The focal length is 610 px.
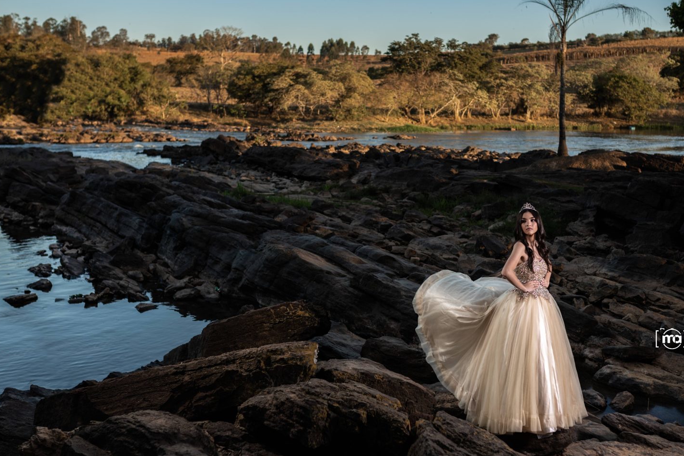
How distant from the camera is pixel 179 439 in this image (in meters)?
5.48

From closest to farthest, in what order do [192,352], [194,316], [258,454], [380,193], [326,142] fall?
[258,454]
[192,352]
[194,316]
[380,193]
[326,142]

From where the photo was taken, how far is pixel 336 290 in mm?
11683

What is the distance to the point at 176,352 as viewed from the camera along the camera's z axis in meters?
9.95

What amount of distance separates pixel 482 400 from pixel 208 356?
3.68 meters

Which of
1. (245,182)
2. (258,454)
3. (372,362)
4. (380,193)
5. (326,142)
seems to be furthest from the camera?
(326,142)

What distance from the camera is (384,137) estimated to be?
7588 cm

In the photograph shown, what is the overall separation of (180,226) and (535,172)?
15504mm

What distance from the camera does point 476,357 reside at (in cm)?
670

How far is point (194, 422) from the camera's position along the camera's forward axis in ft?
20.9

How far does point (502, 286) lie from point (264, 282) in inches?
288

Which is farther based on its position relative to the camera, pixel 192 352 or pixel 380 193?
pixel 380 193

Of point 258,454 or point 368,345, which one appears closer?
point 258,454

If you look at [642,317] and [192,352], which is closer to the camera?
[192,352]

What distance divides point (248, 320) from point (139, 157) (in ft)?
138

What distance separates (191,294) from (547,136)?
67.2 m

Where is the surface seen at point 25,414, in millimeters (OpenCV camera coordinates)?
(-4190, 2469, 8348)

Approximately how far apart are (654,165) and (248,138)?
133ft

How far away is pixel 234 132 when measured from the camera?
254 feet

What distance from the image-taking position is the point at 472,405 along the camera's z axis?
6554mm

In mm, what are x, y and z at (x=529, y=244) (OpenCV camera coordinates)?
(2001, 173, 6443)

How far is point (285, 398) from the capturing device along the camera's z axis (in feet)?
19.1

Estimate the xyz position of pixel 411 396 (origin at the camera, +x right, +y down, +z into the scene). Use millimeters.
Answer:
(768, 1860, 6699)
